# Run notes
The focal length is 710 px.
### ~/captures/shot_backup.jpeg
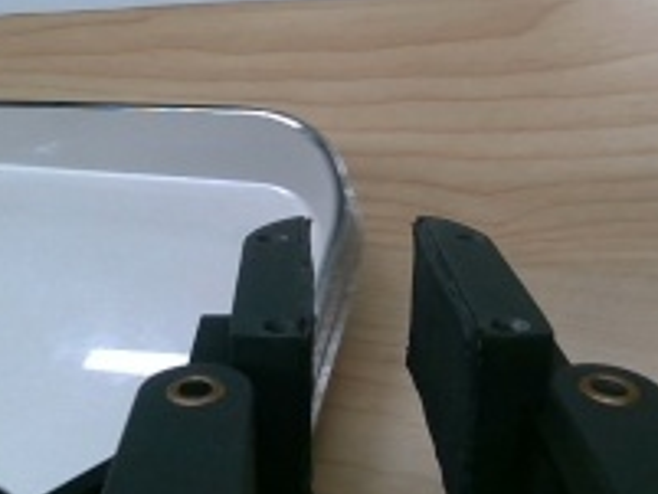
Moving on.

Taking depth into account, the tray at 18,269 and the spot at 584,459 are 15.9 cm apart.
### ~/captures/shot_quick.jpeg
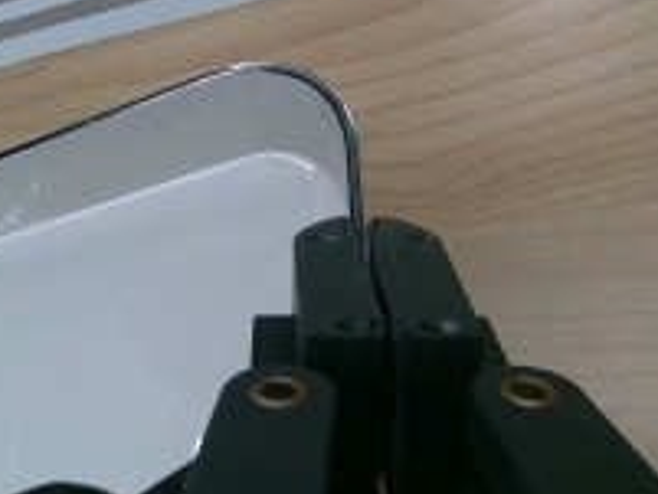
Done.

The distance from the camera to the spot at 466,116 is 16.8 cm.
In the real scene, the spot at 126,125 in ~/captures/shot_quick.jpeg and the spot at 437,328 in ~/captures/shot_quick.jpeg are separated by 11.8 cm, point to point.
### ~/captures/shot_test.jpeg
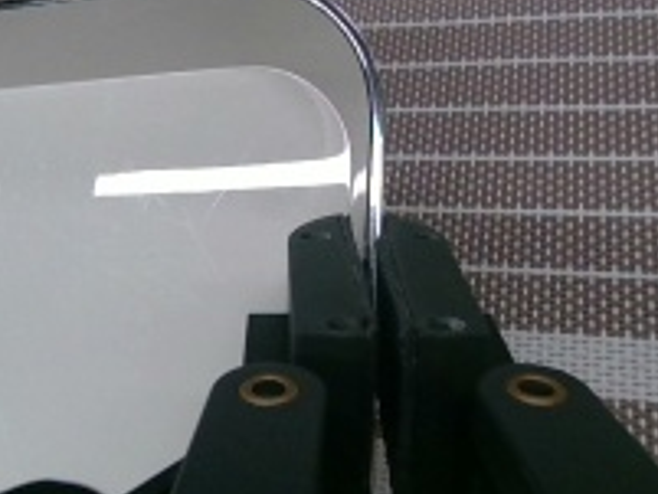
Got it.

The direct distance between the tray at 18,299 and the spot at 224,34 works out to 7.5 cm.
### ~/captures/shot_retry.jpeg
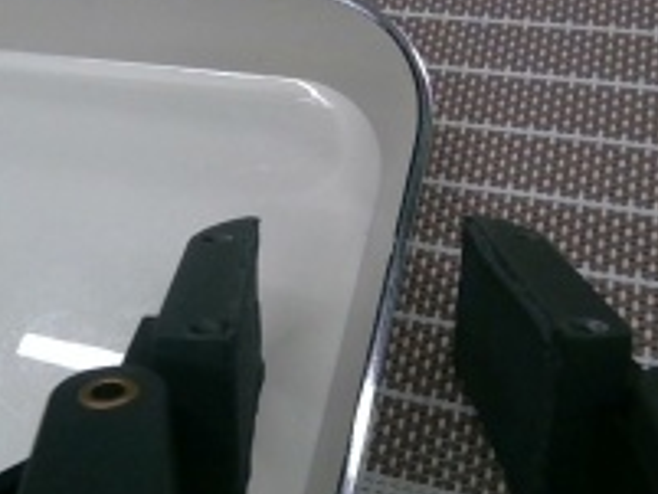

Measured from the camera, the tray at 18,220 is 13.5 cm away.
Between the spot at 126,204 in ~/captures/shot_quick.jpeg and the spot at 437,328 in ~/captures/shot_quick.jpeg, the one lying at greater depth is the spot at 126,204 in ~/captures/shot_quick.jpeg.
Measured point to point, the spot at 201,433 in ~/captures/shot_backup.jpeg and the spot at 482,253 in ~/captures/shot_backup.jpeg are 4.4 cm apart.
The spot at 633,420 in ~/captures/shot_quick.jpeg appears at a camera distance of 12.4 cm.
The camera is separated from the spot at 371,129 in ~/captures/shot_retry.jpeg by 13.2 cm.
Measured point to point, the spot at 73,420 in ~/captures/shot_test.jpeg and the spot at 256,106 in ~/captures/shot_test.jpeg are 7.7 cm apart.
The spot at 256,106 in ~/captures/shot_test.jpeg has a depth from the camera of 16.0 cm.
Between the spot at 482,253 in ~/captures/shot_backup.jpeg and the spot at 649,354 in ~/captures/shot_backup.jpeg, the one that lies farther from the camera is the spot at 649,354 in ~/captures/shot_backup.jpeg.
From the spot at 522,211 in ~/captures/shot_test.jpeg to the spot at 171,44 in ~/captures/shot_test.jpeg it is 8.6 cm.
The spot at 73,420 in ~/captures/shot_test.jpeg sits 13.9 cm from the camera.
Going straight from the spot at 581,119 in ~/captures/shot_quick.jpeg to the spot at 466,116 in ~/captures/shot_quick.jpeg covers 2.5 cm.
